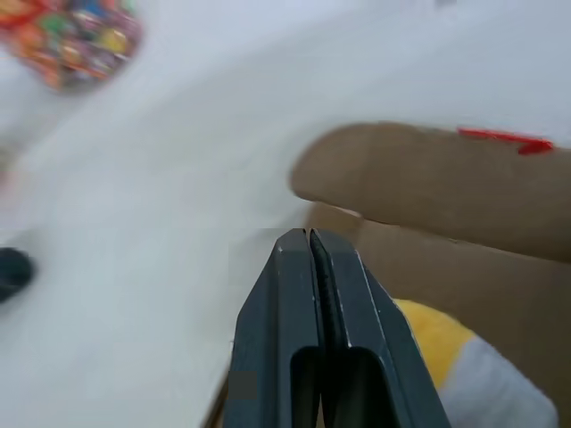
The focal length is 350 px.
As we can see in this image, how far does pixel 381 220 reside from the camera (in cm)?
20.0

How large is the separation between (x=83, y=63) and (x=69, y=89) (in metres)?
0.037

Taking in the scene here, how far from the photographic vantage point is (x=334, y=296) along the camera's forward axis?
66mm

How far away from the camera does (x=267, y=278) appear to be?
7.2 centimetres

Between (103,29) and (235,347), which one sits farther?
(103,29)

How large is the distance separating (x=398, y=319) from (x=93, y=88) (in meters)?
0.416

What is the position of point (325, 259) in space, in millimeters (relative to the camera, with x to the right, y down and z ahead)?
(9, 9, 74)

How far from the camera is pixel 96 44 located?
35.1 cm

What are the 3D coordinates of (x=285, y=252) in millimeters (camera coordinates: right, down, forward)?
(0, 8, 75)

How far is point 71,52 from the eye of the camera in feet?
1.126

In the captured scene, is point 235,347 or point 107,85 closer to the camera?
point 235,347

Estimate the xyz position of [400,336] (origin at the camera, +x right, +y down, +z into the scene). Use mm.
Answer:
(20, 21, 61)

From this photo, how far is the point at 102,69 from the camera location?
367 millimetres

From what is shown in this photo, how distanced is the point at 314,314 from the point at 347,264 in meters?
0.015

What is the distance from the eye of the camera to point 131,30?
14.83 inches

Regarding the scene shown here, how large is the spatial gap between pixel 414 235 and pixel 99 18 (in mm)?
360

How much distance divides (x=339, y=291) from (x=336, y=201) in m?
0.151

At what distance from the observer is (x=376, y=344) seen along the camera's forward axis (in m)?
0.058

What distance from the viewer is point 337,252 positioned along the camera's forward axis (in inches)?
2.96
